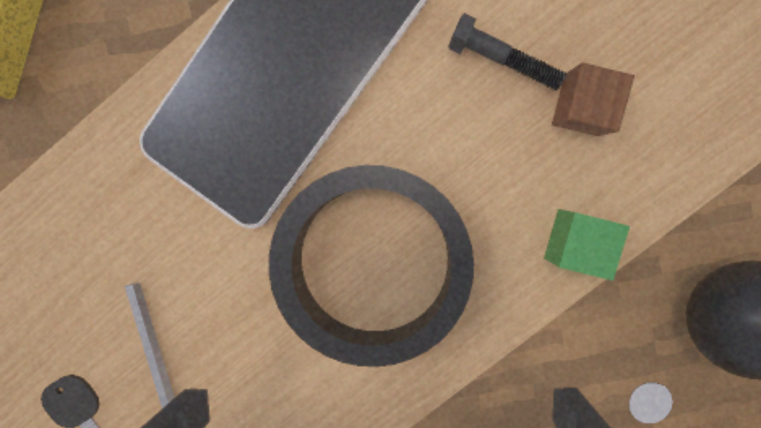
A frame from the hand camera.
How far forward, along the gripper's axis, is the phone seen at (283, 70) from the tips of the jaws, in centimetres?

12 cm

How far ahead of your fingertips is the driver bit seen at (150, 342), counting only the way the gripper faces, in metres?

0.12 m

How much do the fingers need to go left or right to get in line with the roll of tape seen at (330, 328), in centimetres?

3 cm left

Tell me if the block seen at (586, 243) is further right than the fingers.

Yes

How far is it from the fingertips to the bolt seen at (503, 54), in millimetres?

174 mm

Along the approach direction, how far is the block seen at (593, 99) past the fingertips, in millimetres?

104 mm

